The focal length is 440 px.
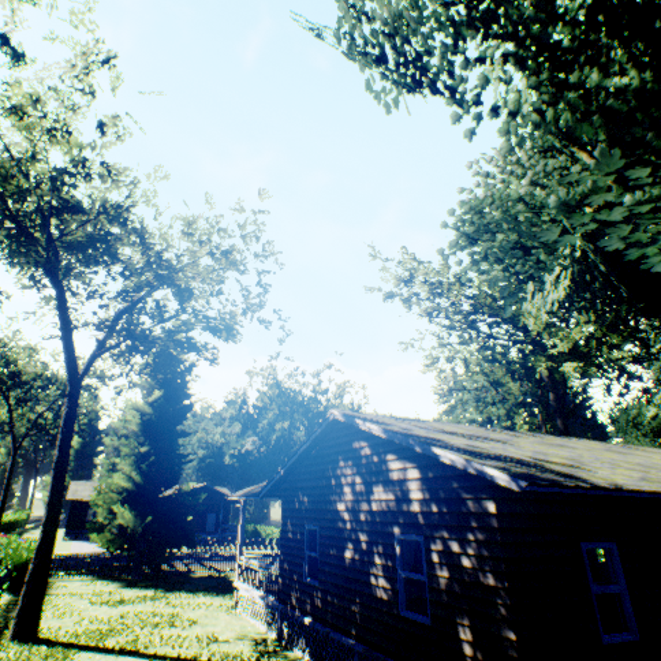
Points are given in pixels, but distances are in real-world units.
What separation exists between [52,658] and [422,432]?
12.1 metres

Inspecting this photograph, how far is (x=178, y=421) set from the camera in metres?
29.6

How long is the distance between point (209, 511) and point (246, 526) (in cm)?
968

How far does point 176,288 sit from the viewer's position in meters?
22.8

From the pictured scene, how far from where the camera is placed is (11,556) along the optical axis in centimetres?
2123

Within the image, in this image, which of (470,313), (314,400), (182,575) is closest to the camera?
(182,575)

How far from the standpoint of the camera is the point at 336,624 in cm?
1235

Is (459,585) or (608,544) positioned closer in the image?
(459,585)

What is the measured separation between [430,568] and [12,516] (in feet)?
218

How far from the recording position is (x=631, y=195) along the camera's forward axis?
10854mm

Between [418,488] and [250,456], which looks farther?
[250,456]

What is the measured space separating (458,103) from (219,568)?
3071cm

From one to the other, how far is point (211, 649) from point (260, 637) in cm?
217

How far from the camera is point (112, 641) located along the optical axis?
47.1ft

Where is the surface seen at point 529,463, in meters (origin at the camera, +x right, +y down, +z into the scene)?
(3.89, 2.61, 9.24)

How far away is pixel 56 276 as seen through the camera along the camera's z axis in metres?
18.2

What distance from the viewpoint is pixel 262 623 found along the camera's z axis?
659 inches

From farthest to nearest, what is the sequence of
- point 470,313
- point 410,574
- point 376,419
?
1. point 470,313
2. point 376,419
3. point 410,574

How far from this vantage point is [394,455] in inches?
446

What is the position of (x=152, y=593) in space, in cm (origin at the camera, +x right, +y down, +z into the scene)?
(-907, 1317, 2232)

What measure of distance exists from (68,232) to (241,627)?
16.5 meters

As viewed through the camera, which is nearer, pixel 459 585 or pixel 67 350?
pixel 459 585

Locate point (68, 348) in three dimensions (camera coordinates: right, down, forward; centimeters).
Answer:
(-1084, 75, 1732)
